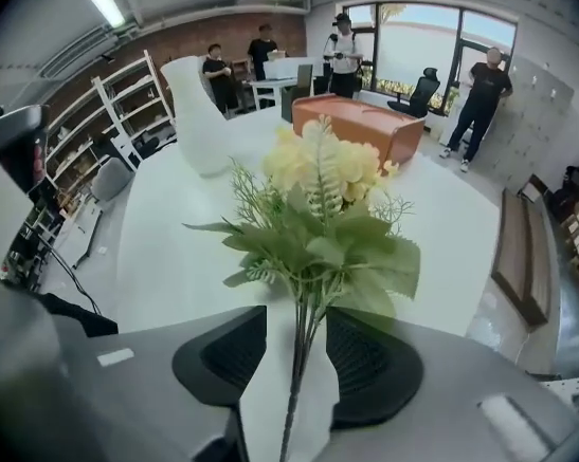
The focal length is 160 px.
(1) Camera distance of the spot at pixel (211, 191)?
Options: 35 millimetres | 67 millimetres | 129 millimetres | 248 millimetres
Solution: 248 millimetres
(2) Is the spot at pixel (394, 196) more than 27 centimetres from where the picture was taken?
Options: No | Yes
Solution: No
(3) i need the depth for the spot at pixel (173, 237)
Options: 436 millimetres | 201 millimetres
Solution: 201 millimetres
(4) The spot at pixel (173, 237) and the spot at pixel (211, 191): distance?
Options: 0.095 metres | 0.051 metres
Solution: 0.095 metres
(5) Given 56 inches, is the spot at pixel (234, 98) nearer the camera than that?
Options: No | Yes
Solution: No
